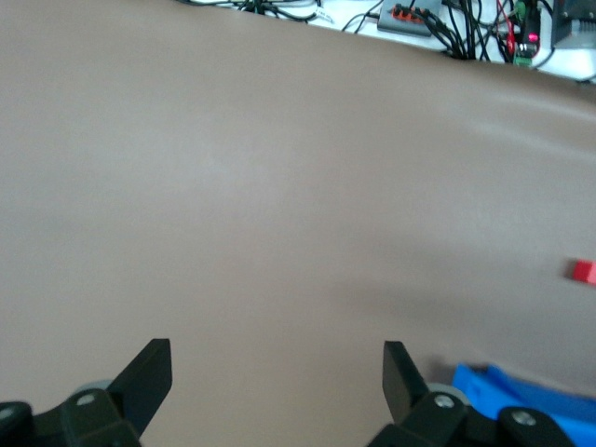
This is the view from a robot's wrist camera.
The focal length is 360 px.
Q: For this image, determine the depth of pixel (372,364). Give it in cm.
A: 64.4cm
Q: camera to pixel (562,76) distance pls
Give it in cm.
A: 60.6cm
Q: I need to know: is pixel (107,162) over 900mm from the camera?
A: no
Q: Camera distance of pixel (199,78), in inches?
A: 24.9in
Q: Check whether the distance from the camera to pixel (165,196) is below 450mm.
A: no
